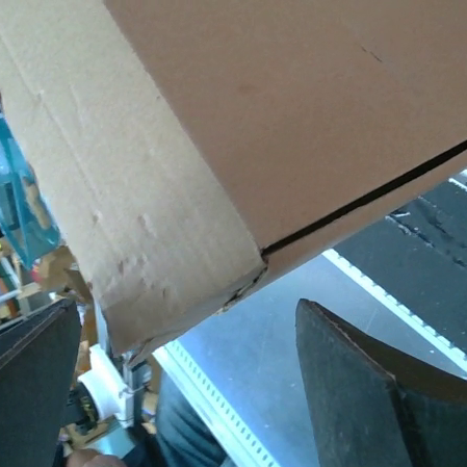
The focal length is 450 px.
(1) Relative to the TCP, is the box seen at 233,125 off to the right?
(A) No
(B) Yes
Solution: (B) Yes
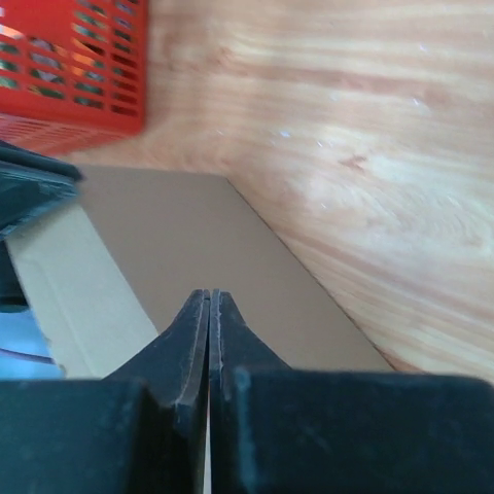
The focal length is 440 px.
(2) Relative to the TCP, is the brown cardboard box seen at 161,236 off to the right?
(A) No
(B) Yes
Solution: (A) No
